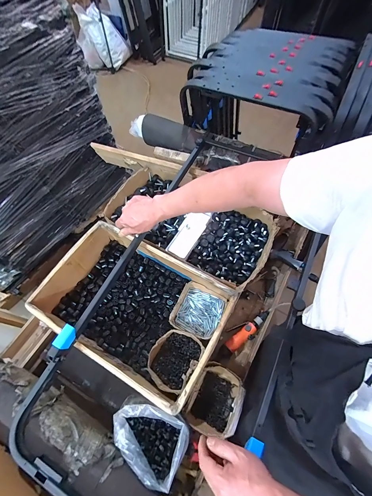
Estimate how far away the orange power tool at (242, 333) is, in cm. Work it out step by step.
Opposite edges: (216, 360), (269, 312)
True span across the view ≈ 24.4 cm
Span in the image = sqrt((269 - 216)^2 + (360 - 312)^2) = 72 px
Focal length ≈ 240 px
Distance = focal length * true span / span in the image = 240 * 24.4 / 72 = 81.3 cm
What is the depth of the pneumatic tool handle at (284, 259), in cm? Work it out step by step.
Opposite edges: (271, 251), (303, 266)
True span across the view ≈ 13.3 cm
Span in the image = sqrt((303 - 271)^2 + (266 - 251)^2) = 35 px
Distance = focal length * true span / span in the image = 240 * 13.3 / 35 = 91.2 cm
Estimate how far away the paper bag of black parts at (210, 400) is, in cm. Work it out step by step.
Opposite edges: (232, 372), (201, 434)
True span across the view ≈ 20.2 cm
Span in the image = sqrt((232 - 201)^2 + (434 - 372)^2) = 69 px
Distance = focal length * true span / span in the image = 240 * 20.2 / 69 = 70.3 cm
